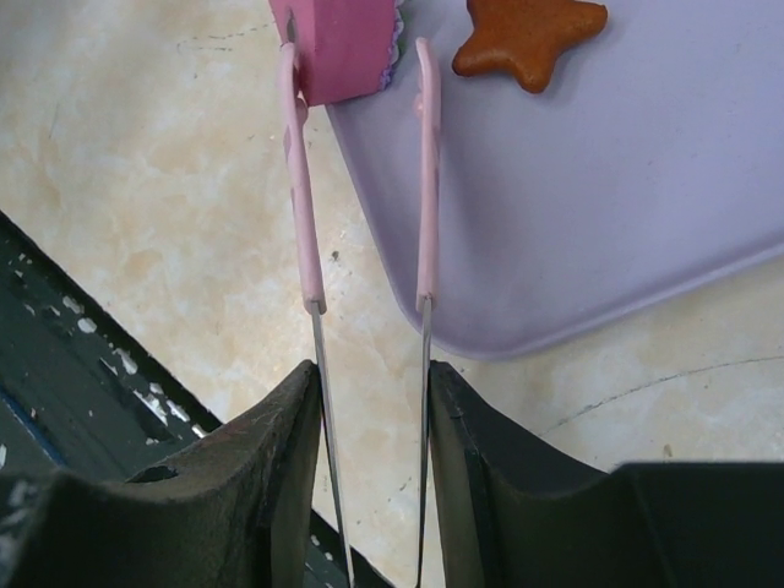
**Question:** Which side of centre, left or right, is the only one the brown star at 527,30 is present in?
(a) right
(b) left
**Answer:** a

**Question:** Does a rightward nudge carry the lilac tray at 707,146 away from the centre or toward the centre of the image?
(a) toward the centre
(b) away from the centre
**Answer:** b

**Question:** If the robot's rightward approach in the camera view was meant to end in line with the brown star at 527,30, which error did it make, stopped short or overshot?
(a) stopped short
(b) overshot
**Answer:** a

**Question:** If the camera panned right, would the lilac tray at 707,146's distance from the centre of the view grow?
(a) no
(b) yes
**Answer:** a

